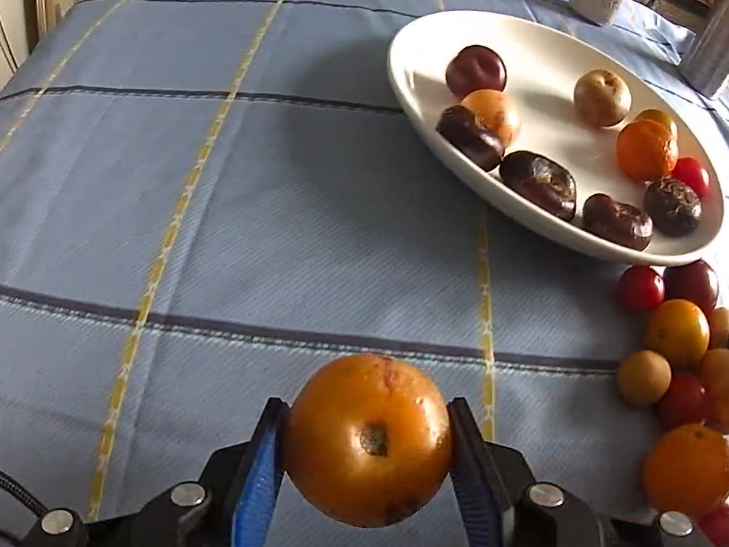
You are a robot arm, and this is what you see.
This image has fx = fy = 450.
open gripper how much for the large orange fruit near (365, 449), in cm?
The large orange fruit near (365, 449) is roughly 4.1 centimetres across.
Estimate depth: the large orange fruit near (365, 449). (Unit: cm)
The camera is separated from the large orange fruit near (365, 449) by 9.8 centimetres.
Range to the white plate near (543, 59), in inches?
Seen from the camera, the white plate near (543, 59) lies at a depth of 12.6 inches.
